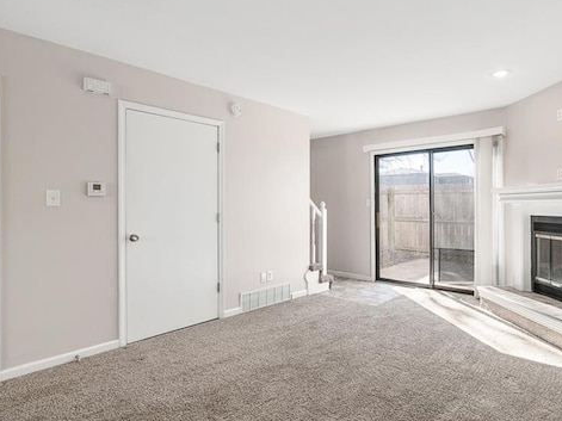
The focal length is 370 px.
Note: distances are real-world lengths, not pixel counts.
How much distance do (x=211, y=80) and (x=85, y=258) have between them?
1.94 metres

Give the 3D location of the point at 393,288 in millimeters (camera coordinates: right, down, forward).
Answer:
(1631, 1117, 5300)

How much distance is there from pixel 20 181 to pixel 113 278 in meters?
1.01

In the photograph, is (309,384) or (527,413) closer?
(527,413)

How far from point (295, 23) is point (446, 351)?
2743 millimetres

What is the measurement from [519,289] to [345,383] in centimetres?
266

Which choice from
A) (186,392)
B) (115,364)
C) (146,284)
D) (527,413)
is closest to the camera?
(527,413)

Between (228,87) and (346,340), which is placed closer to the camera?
(346,340)

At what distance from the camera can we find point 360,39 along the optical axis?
8.79ft

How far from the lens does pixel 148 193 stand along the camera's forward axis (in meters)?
3.51

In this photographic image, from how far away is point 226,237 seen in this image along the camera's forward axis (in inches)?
162

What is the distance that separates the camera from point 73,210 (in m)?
3.07

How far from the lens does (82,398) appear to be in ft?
8.18

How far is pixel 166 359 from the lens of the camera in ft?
9.98

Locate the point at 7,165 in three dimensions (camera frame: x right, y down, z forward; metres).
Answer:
(-1.86, -0.32, 2.77)

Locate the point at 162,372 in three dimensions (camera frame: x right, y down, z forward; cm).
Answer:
(-83, 115, 281)

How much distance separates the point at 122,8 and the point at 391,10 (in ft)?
5.50

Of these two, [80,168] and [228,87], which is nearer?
[80,168]

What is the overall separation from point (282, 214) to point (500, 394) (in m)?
3.05

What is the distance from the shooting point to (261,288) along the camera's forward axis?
14.7ft

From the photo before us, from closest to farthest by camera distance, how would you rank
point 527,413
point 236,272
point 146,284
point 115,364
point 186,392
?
point 527,413 → point 186,392 → point 115,364 → point 146,284 → point 236,272

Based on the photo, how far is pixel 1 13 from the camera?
2527mm

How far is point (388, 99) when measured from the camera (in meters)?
4.17
